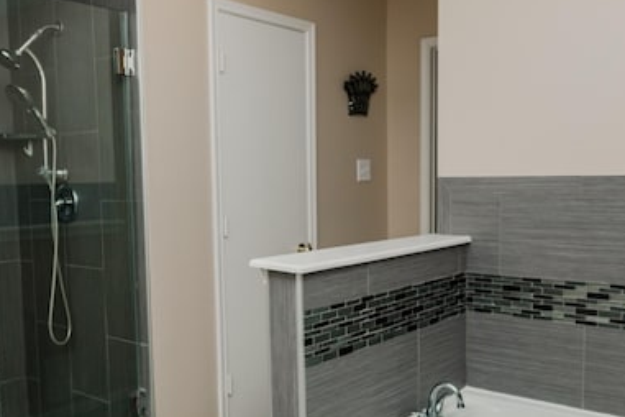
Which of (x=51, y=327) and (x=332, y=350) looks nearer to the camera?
(x=332, y=350)

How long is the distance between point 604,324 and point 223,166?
1739 millimetres

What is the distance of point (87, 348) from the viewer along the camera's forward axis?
2849mm

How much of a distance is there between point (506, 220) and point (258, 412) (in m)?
1.61

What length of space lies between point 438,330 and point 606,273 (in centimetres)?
60

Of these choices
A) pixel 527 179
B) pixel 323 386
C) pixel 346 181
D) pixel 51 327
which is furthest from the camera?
pixel 346 181

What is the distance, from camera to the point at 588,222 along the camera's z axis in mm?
2272

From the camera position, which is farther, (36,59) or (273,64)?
(273,64)

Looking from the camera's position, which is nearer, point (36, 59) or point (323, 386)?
point (323, 386)

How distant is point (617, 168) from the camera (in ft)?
7.25

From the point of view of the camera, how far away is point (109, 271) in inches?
110

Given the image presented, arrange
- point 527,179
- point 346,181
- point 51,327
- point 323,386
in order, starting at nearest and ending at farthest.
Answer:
point 323,386 → point 527,179 → point 51,327 → point 346,181

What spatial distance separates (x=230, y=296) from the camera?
3.11 metres

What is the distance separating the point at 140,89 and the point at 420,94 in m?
1.88

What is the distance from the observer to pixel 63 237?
275 cm

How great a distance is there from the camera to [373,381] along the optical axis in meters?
2.03

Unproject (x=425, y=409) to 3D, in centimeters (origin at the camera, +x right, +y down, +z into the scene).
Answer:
(38, 67, 216)

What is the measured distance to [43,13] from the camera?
267 centimetres

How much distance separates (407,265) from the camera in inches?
86.3

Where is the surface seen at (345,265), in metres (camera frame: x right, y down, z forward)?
(0.09, 0.16, 1.90)

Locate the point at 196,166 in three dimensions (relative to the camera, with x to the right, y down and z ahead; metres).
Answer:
(-0.52, -0.19, 2.96)

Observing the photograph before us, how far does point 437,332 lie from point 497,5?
1.21 metres

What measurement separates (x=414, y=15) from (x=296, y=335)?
2792mm
